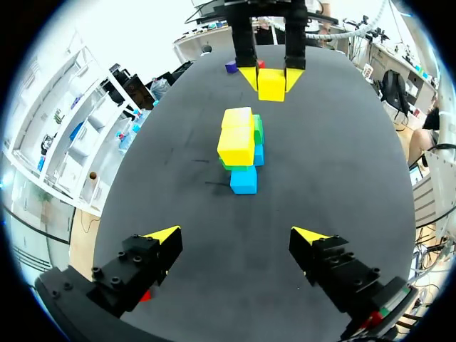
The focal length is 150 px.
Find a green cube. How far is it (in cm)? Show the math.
Location: (258, 139)
Opposite edges: (257, 114), (258, 144)
Span in pixels = √((258 − 257)² + (144 − 114)²) = 30 px
Physical span ≈ 4.0 cm
Distance from the camera = focal length × physical span ÷ span in pixels = 150 × 4.0 ÷ 30 = 20.0 cm
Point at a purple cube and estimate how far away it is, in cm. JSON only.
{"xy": [231, 68], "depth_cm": 36.9}
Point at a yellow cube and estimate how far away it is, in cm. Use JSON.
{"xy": [271, 78], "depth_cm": 13.9}
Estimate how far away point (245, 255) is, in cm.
17.2
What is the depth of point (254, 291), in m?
0.147
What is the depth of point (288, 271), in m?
0.149
